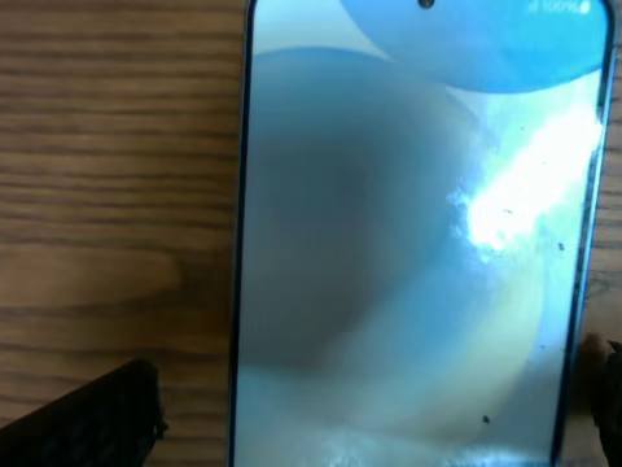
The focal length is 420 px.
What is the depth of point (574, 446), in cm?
10.3
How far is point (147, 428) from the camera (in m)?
0.088
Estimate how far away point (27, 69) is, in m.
0.103
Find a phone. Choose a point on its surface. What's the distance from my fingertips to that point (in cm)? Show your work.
Where the fingertips would meet: pixel (359, 384), depth ≈ 9.5 cm
Phone: pixel (424, 103), depth ≈ 8.6 cm
Ahead = object depth - fingertip depth = 8.6 - 9.5 = -0.9 cm
Right of the fingertips ≈ 1.3 cm
Down from the fingertips ≈ -6.1 cm
Distance = √(ahead² + right² + down²) = √((-0.9)² + 1.3² + (-6.1)²) = 6.3 cm
